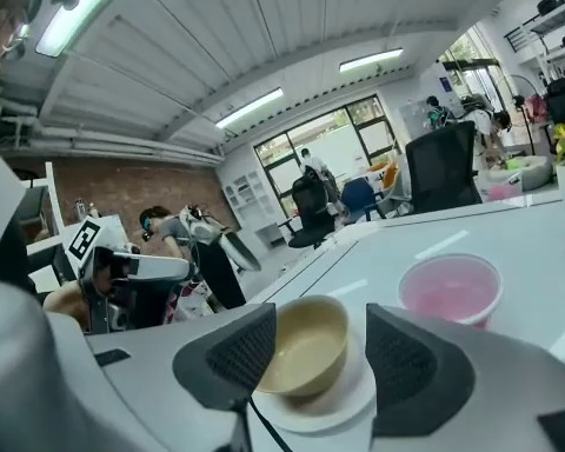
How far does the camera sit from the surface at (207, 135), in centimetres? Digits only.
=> 349.8
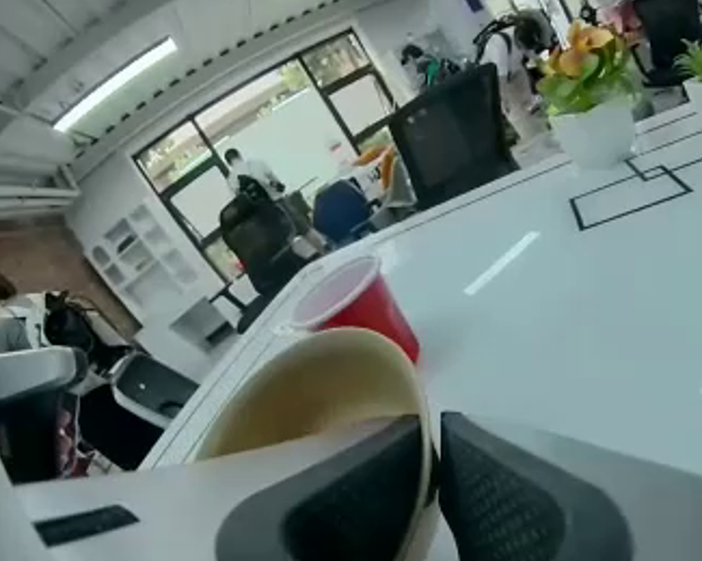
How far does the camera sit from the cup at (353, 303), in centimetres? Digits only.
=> 19.6
